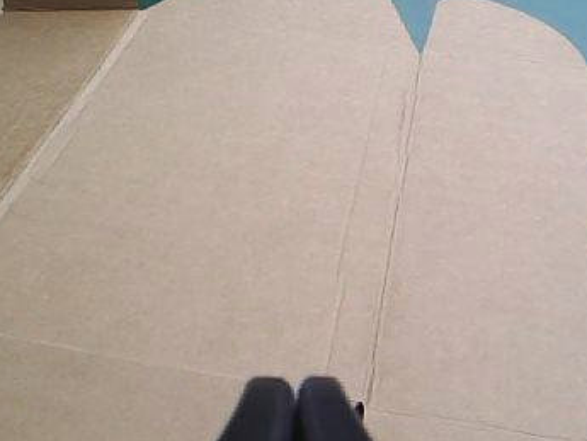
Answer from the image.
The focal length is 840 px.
Is it more than 10 inches from the camera to the rounded lid panels at (218, 186)? Write 1 for yes and 0 for no.

1

I'm wondering how far the surface at (490, 326) is from the rounded lid panels at (218, 186). (Unit: inches) No need to be exact.

6

If I'm looking through this camera, how far away is the surface at (402, 276) (inches)? No need to be exact.

15

From the camera, how far is the surface at (108, 155) (inches)? No need to be exact.

17

distance camera the surface at (218, 346)
(Unit: inches) No need to be exact.

13

What's the distance to the surface at (490, 326) from the camera position (inches)? No need to be exact.

14

Quick sanity check: the surface at (565, 339) more than 30 inches out from the camera? Write 1 for yes and 0 for no.

0

dist the surface at (473, 307) to the surface at (108, 155) (inches)? No need to be exact.

8

